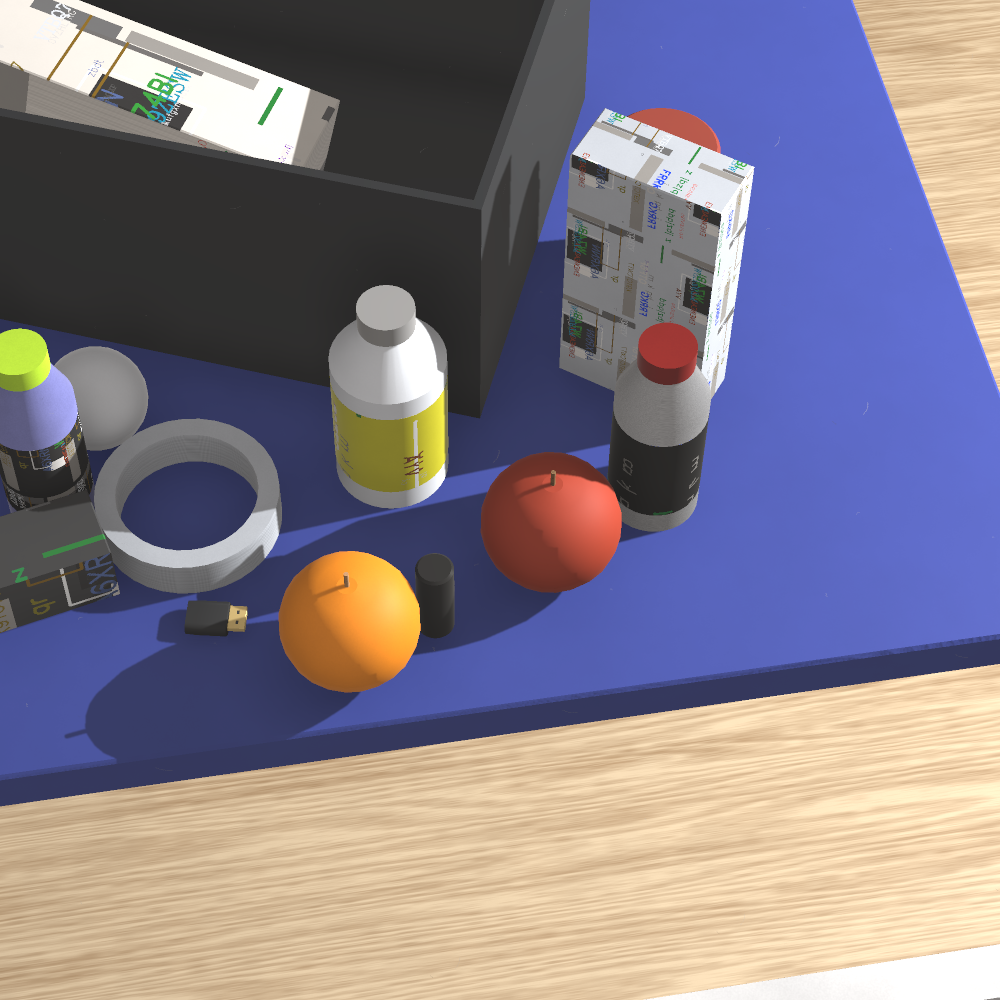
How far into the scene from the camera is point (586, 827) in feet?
6.741

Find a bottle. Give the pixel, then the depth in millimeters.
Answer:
(659, 430), 1193 millimeters

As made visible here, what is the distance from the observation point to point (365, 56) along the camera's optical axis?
1.468 metres

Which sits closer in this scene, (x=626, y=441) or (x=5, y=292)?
(x=626, y=441)

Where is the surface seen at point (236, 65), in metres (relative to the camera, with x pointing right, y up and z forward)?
(-0.147, 0.243, 1.313)

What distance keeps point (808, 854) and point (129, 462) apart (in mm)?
969

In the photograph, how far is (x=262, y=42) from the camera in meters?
1.478

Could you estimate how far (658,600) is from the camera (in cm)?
123.9

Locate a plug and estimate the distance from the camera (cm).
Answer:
(214, 618), 121.9 cm

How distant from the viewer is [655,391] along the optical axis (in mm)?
1183

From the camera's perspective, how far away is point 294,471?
128.6 cm

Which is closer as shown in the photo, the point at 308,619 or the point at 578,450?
the point at 308,619

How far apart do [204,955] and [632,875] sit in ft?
1.220

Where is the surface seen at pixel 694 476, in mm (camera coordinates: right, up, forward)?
(103, 12, 1240)

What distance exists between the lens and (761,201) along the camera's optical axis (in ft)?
4.618

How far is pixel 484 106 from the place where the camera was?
1447mm

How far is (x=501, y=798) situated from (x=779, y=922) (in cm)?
26.5

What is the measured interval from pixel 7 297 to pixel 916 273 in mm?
525
